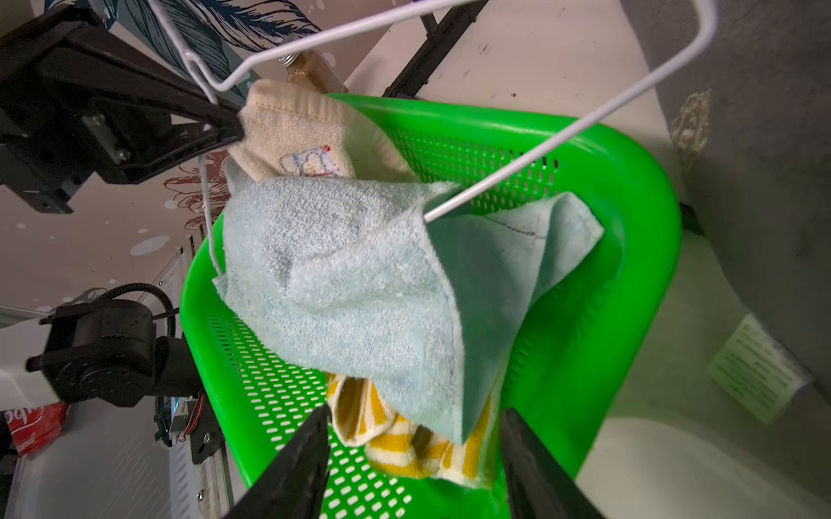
Prompt: Would a gripper nudging the basket at pixel (564,393) straight to the image's vertical midline push it left or right?
Response: left

Prompt: Between saying the basket at pixel (564,393) is on the photo's right and saying it is on the photo's left, which is the mistake, the first or the second?
Response: the second

